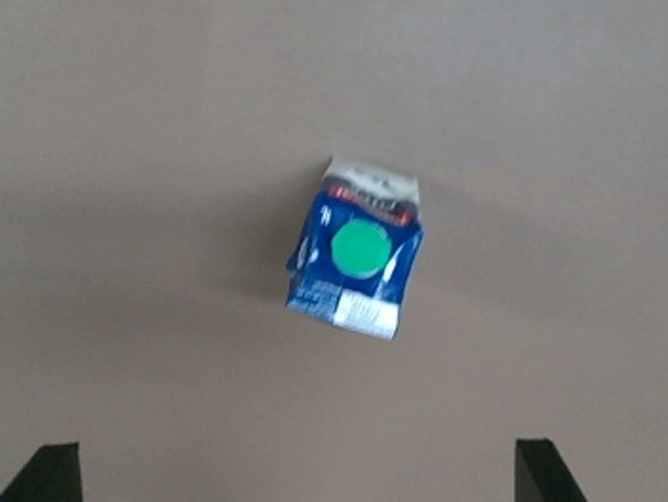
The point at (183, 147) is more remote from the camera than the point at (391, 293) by 15.9 cm.
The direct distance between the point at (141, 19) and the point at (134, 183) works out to 14.0 cm.
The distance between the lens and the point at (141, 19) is 61.1 cm.
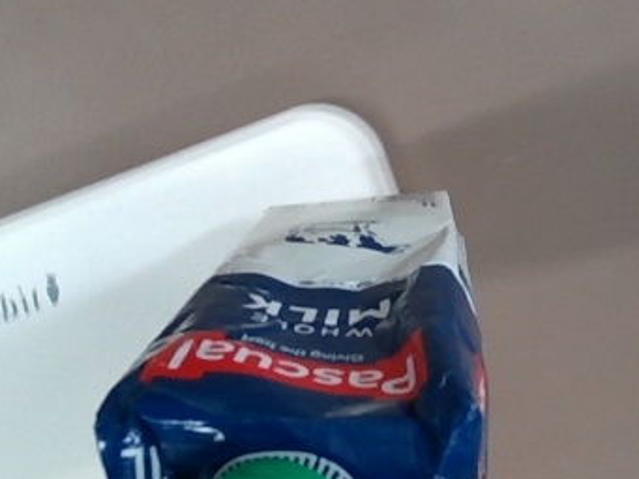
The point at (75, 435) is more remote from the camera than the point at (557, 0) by 7.4 cm.
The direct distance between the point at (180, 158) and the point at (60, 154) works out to 6.2 cm.
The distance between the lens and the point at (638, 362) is 39.0 cm.
